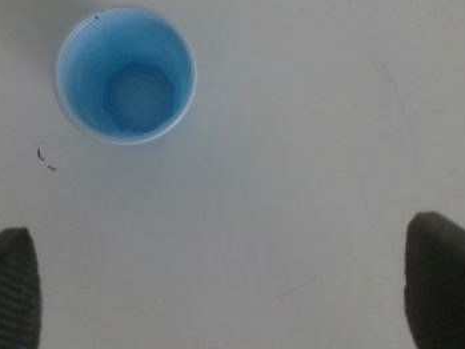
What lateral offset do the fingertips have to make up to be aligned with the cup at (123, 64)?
With respect to the gripper tips, the lateral displacement of the cup at (123, 64) is 57 millimetres to the left.
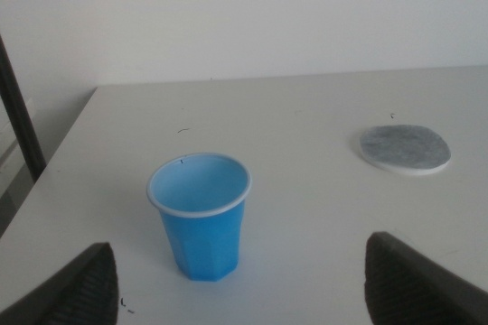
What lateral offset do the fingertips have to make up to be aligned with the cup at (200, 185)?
With respect to the gripper tips, the lateral displacement of the cup at (200, 185) is 29 millimetres to the left.
